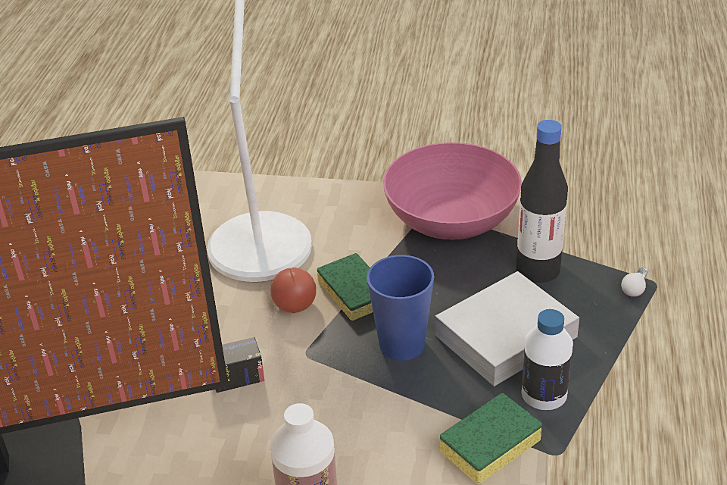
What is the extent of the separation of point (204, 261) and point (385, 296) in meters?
0.263

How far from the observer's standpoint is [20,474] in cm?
126.0

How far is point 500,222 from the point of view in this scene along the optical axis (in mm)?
1540

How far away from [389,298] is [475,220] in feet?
0.791

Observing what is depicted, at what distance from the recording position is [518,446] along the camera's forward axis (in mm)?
1251

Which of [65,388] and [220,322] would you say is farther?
[220,322]

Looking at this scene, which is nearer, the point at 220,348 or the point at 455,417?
the point at 220,348

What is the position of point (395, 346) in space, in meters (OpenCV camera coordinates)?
(0.040, 0.129, 1.374)

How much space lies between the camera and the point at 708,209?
2.837m

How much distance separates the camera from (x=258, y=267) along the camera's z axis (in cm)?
151.7

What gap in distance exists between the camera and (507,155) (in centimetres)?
305.9

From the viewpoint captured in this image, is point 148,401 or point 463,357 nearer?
point 148,401

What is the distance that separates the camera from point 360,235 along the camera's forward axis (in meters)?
1.592

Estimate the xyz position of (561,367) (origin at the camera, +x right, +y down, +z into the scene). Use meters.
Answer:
(0.228, 0.143, 1.277)

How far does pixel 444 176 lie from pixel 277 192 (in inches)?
10.01

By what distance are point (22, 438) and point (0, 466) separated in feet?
0.175

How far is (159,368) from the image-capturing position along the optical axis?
47.72 inches
